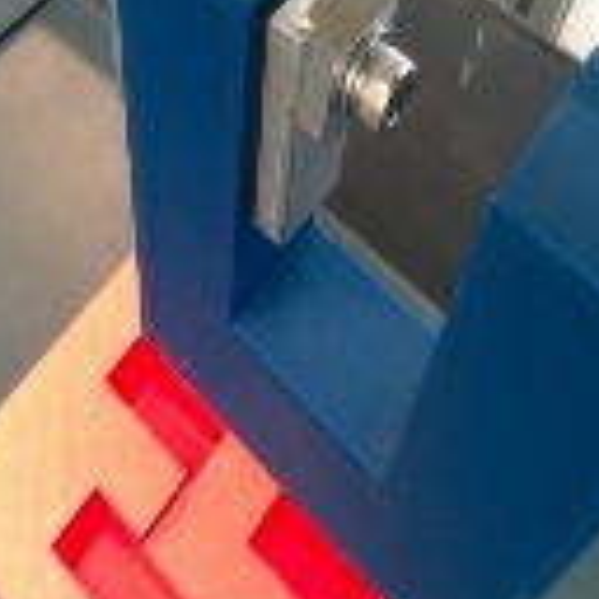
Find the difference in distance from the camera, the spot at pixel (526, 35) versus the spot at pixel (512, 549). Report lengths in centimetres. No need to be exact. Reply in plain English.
Around 26 cm deeper.
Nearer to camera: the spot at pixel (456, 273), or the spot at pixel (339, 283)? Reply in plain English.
The spot at pixel (339, 283) is the nearer one.
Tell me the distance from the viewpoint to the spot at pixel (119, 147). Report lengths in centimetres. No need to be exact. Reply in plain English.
Looks like 53 cm.
